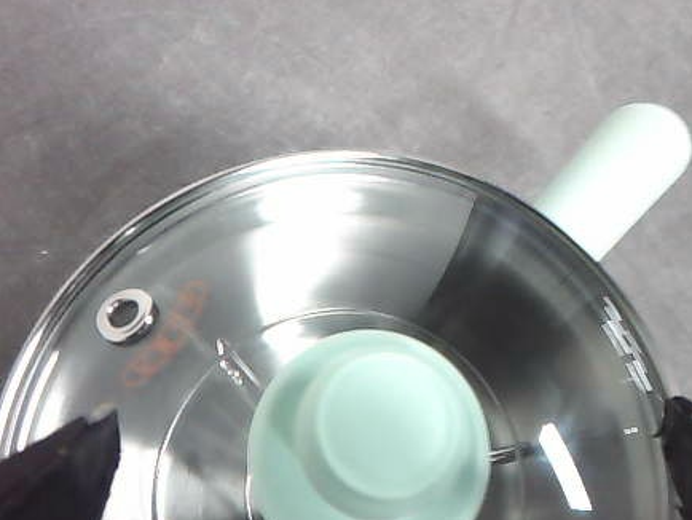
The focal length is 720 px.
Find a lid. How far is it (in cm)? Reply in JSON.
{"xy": [335, 410], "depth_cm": 12.6}
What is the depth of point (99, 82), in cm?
35.8
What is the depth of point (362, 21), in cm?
39.6
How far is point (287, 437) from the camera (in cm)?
14.2
